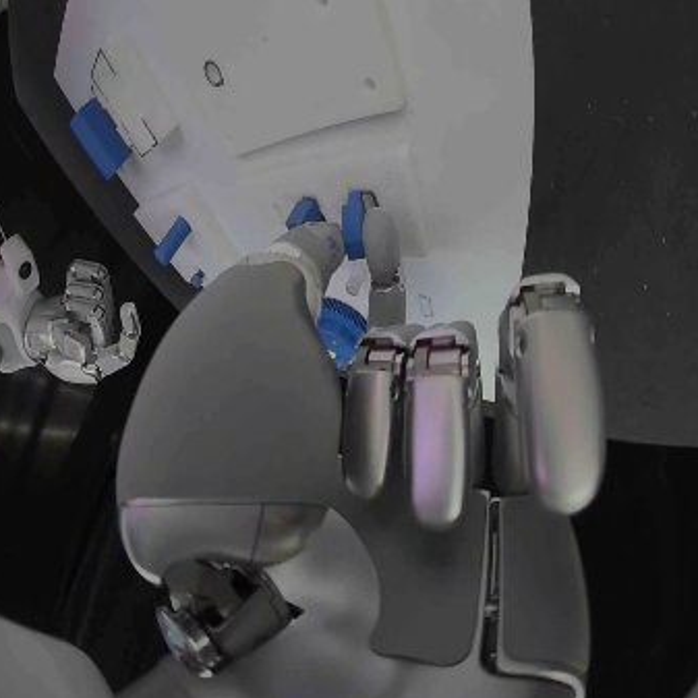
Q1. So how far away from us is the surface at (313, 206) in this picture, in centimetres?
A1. 13.9 cm

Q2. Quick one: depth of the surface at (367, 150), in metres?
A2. 0.111 m

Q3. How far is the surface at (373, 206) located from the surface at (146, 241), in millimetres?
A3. 388 mm

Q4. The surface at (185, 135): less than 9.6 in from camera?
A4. yes

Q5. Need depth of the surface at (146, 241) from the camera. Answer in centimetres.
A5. 34.0 cm

